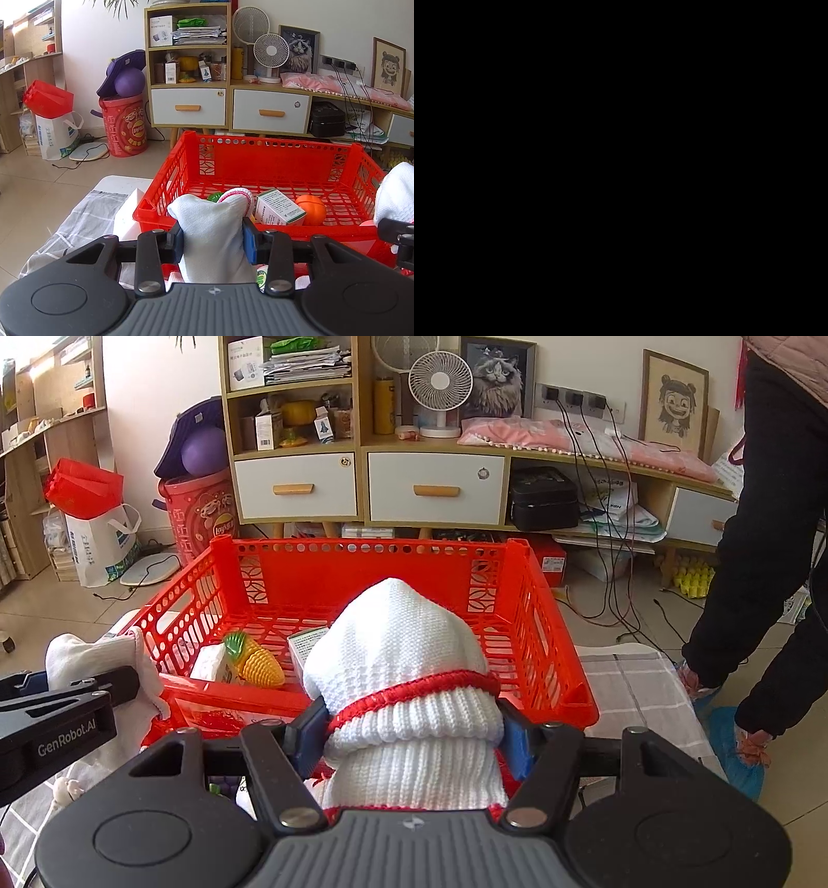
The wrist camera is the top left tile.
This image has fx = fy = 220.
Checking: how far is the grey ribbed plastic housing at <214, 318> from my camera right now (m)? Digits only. 0.048
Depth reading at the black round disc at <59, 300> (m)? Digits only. 0.045
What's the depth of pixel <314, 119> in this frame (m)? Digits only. 0.967
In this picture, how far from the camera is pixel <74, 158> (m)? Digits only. 1.222
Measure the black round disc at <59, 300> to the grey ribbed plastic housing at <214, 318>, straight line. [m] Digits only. 0.045
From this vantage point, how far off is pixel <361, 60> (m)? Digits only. 1.014
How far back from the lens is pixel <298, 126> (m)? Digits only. 1.018
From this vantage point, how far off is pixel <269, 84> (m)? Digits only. 1.050
